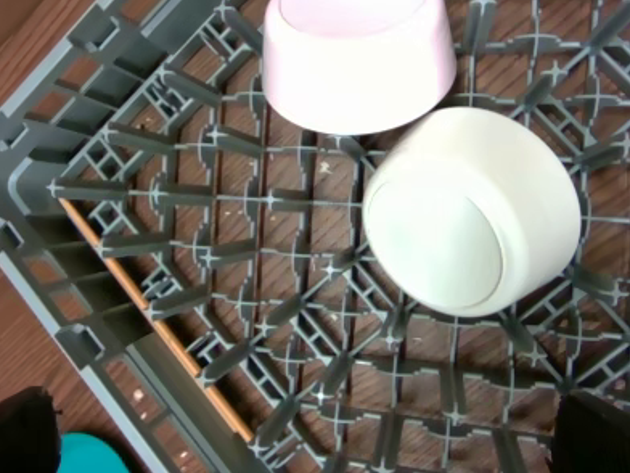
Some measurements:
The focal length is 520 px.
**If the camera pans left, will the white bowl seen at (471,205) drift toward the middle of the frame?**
no

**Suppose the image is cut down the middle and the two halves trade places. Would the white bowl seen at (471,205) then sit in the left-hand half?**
yes

